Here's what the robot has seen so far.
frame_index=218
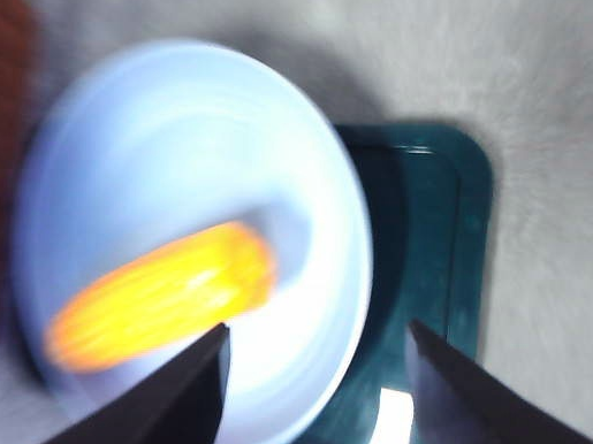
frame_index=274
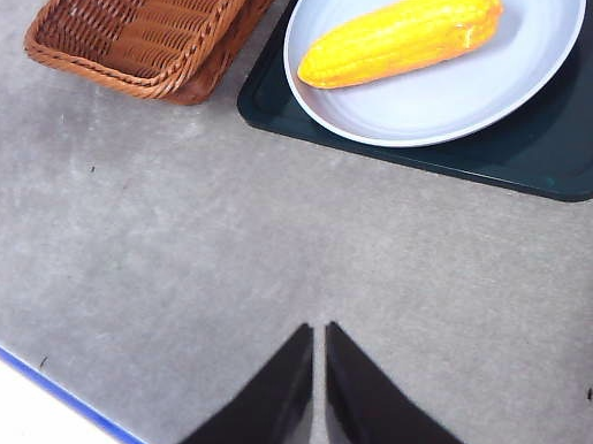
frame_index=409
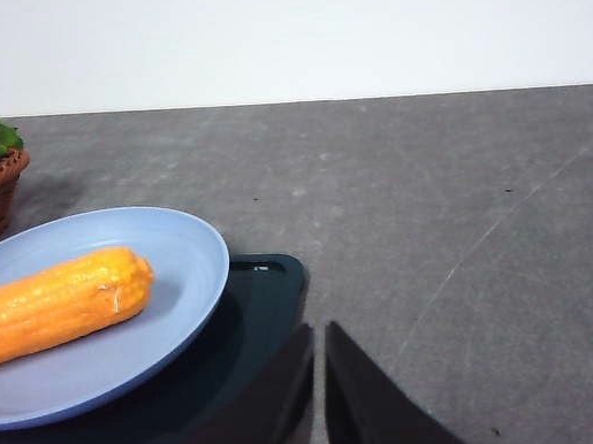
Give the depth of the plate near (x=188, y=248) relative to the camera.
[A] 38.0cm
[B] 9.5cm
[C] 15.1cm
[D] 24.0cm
[A]
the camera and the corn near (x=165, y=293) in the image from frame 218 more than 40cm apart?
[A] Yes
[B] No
[B]
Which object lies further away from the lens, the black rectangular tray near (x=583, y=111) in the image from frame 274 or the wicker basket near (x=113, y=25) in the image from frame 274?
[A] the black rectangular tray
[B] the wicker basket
[B]
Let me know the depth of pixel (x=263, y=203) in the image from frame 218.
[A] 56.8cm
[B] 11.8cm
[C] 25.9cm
[C]
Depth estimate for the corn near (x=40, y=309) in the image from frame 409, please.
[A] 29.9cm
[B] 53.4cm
[A]
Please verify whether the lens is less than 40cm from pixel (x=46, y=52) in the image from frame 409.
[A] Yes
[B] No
[B]
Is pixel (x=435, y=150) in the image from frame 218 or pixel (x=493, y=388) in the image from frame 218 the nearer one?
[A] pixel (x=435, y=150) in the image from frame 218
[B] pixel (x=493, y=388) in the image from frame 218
[B]
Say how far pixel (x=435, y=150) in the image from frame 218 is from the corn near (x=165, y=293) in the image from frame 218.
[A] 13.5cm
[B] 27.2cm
[A]
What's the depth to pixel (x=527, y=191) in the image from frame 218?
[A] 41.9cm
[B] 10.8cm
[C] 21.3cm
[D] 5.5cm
[C]
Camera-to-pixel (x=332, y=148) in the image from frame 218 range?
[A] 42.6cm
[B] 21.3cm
[B]
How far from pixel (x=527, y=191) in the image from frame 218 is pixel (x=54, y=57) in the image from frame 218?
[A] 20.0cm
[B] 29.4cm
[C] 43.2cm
[B]
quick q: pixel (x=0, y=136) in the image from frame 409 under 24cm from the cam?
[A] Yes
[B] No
[B]
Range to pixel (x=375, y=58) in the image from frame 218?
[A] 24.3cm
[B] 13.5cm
[A]
